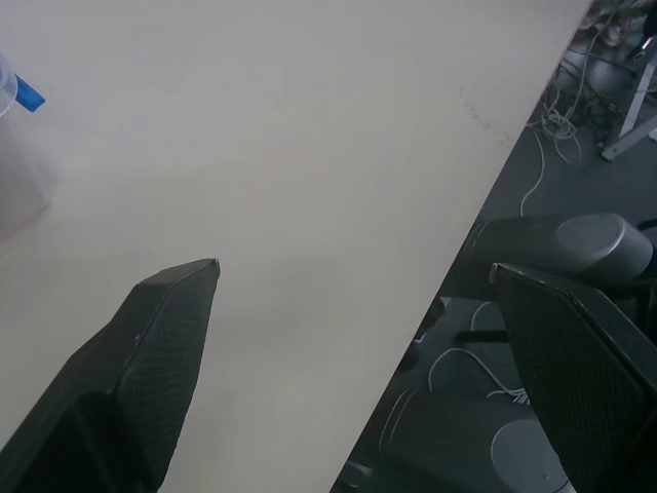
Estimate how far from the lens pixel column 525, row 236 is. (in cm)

48.4 cm

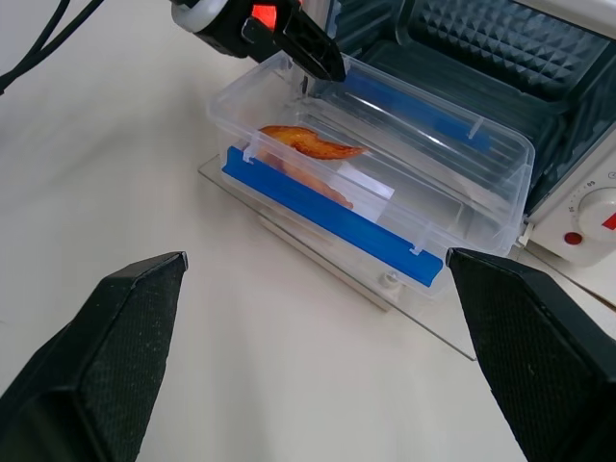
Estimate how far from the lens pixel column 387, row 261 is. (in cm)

25.1 cm

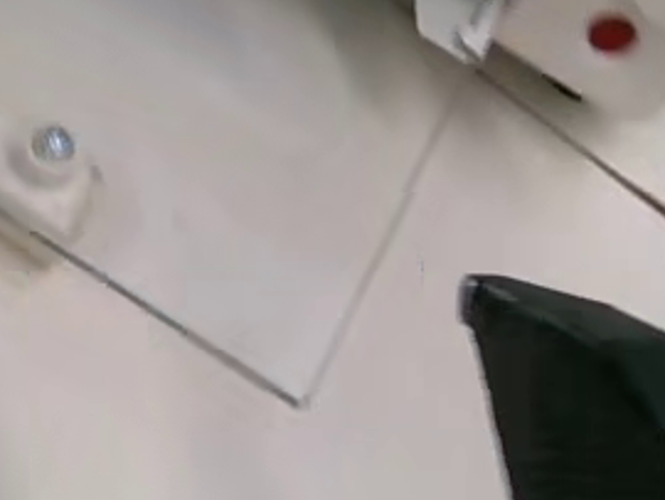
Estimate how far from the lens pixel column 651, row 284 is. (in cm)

29.4 cm

